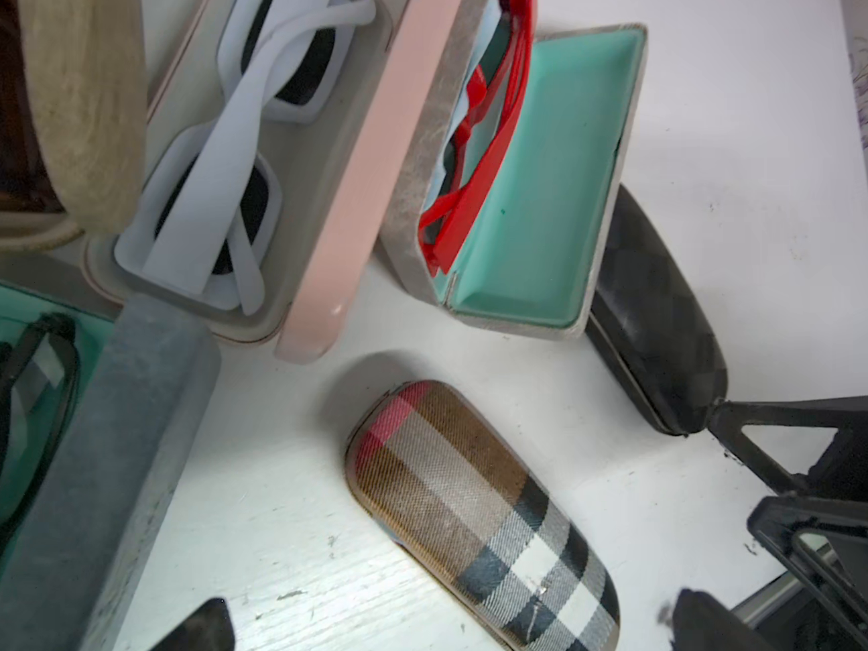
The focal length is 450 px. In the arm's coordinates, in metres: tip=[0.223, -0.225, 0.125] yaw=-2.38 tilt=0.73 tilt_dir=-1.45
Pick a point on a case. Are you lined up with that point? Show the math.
Case: pixel (652, 337)
Spot straight below the gripper: (338, 508)
Gap right in the picture ~ 0.164 m
Gap up in the picture ~ 0.077 m
Picture right, in the arm's axes = (cos(yaw), sin(yaw)) = (cos(-2.38), sin(-2.38)) = (-0.724, -0.690)
Picture up, in the arm's axes = (-sin(yaw), cos(yaw)) = (0.690, -0.724)
Move = gap right * picture right + gap up * picture up = 0.164 * (-0.724, -0.690) + 0.077 * (0.690, -0.724) = (-0.066, -0.169) m
New position = tip + move = (0.223, -0.225) + (-0.066, -0.169) = (0.157, -0.394) m
Length of the move = sqrt((-0.066)**2 + (-0.169)**2) = 0.181 m
Lined up (within 0.02 m)? 0.181 >= 0.02, so no
